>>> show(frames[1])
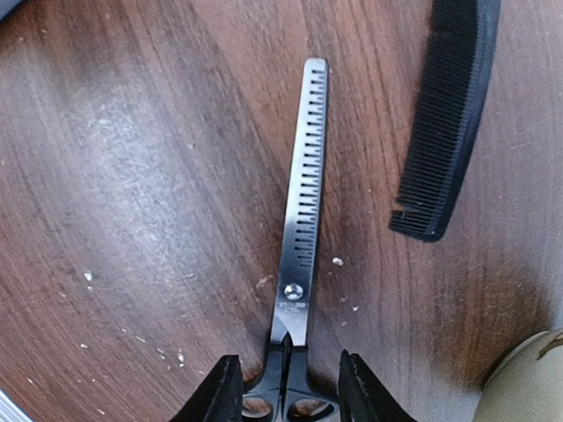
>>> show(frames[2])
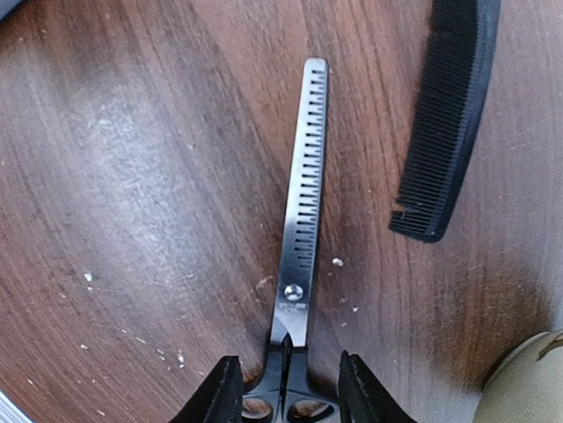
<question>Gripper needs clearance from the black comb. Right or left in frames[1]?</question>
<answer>left</answer>
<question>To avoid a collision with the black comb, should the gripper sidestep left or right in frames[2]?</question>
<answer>left</answer>
